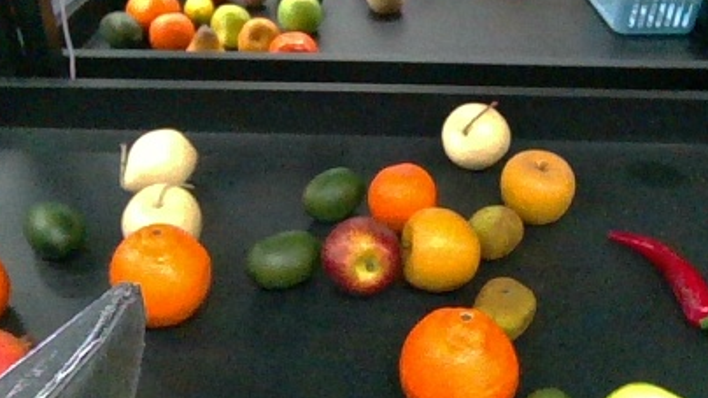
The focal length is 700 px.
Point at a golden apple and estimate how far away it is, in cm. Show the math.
Location: (538, 186)
Edges: (537, 149), (537, 225)
Size in pixels = 225 - 149 = 76 px
True size ≈ 8.8 cm
Depth = focal length * true size / size in pixels = 700 * 8.8 / 76 = 81.1 cm
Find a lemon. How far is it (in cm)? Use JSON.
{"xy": [440, 246], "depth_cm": 68.7}
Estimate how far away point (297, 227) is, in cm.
80.8
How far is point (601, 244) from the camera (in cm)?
78.1
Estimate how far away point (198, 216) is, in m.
0.756
